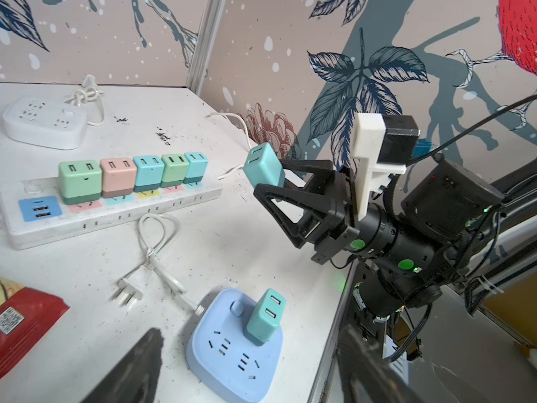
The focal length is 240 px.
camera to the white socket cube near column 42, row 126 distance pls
36.3 centimeters

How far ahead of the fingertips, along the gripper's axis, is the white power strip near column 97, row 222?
20.5 centimeters

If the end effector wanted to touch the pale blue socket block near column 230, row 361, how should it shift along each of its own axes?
1.7 centimeters to the left, 16.3 centimeters down, 9.1 centimeters forward

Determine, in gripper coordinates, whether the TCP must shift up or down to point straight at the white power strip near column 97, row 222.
down

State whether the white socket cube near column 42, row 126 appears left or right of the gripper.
left

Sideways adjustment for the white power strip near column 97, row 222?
19.4 centimeters to the left

